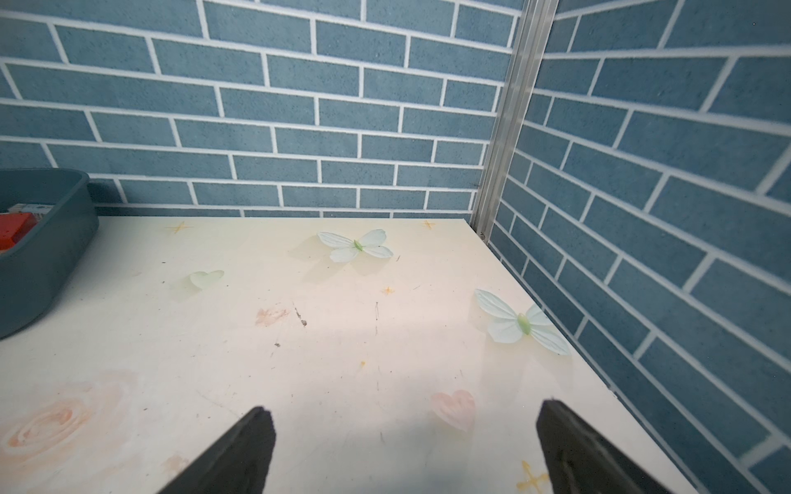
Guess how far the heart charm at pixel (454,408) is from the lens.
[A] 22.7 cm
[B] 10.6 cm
A
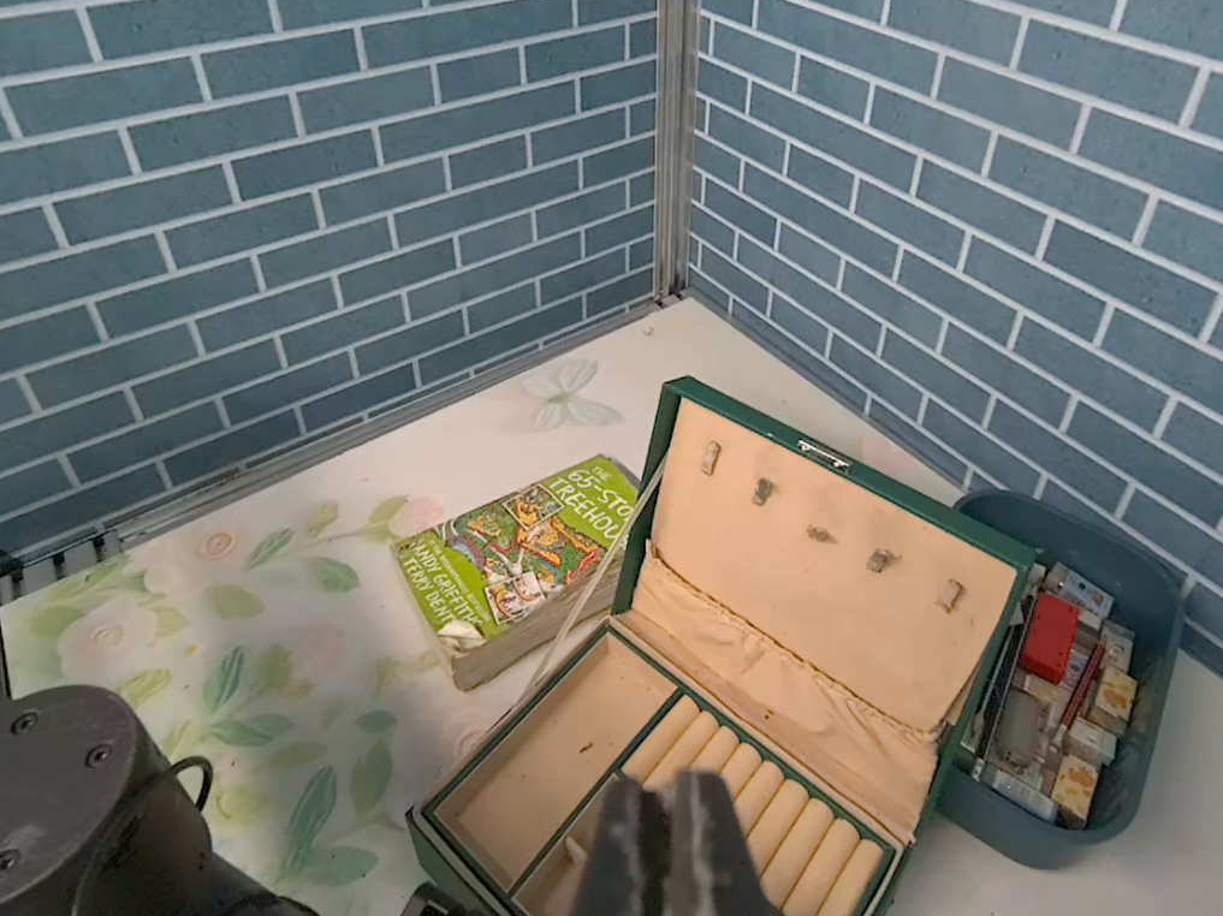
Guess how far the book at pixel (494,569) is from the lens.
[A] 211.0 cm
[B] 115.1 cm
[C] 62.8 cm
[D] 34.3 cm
C
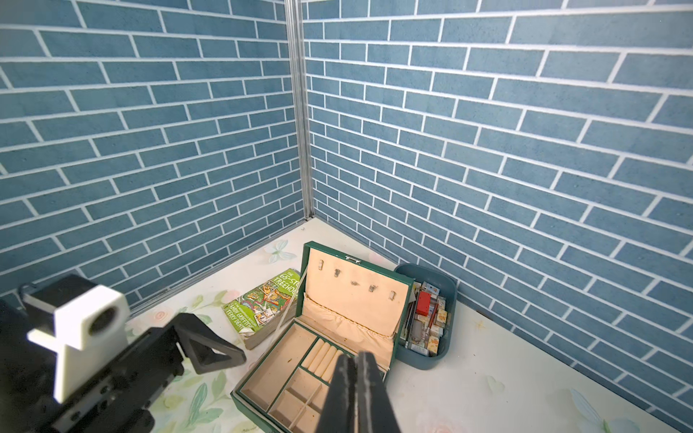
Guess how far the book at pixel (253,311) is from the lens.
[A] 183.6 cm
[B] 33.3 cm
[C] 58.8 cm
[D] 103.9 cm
C
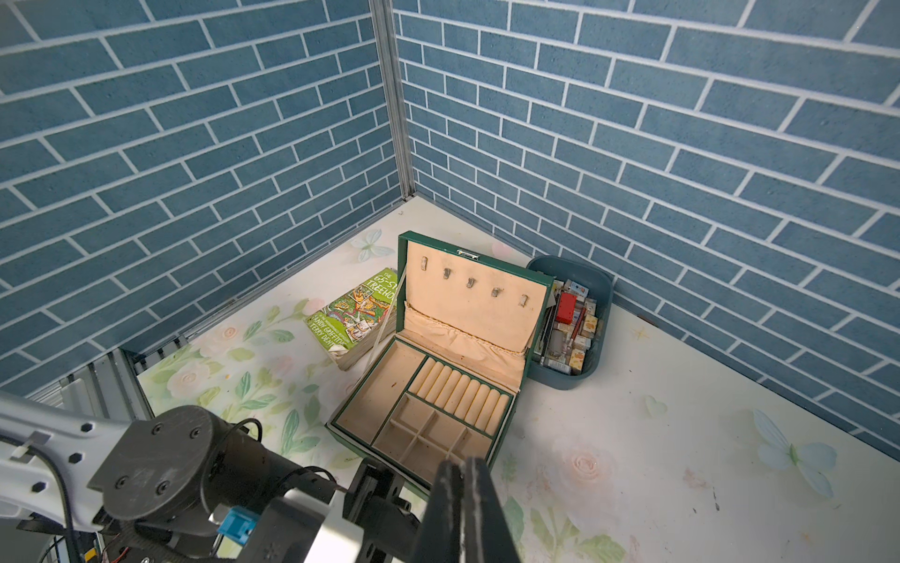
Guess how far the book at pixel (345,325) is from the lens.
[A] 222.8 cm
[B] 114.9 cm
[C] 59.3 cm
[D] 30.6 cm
C
